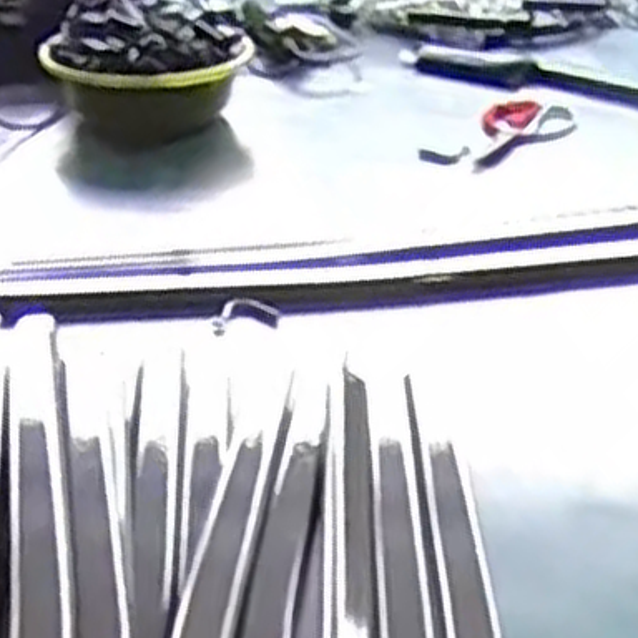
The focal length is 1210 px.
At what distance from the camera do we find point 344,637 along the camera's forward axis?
59.3 cm

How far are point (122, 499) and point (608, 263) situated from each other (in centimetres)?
51.7

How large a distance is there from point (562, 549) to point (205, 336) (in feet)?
1.110

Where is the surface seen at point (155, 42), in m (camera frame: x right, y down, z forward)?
(-0.170, -0.284, 1.278)

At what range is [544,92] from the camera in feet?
4.704

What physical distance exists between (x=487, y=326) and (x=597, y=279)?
0.131 m

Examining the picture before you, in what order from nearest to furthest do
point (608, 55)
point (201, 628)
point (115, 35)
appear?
point (201, 628) < point (115, 35) < point (608, 55)

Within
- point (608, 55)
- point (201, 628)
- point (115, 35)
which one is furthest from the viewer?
point (608, 55)

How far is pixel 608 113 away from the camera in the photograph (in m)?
1.378

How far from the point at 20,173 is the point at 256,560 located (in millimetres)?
707

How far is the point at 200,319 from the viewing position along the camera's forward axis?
0.924m

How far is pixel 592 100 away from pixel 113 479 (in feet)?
2.990

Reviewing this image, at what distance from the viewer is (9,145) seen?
125.8 centimetres

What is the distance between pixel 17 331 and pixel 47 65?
0.540 meters

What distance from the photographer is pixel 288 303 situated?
3.117ft

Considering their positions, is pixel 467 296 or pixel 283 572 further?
pixel 467 296

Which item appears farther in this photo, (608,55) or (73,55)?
(608,55)

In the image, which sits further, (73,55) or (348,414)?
(73,55)

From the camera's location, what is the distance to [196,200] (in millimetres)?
1254

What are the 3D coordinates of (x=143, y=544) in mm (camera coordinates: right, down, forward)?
(-94, 121, 640)

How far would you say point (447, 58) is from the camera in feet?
5.088

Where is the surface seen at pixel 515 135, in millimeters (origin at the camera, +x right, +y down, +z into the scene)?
(207, -192, 1312)

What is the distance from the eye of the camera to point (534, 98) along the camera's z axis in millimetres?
1412
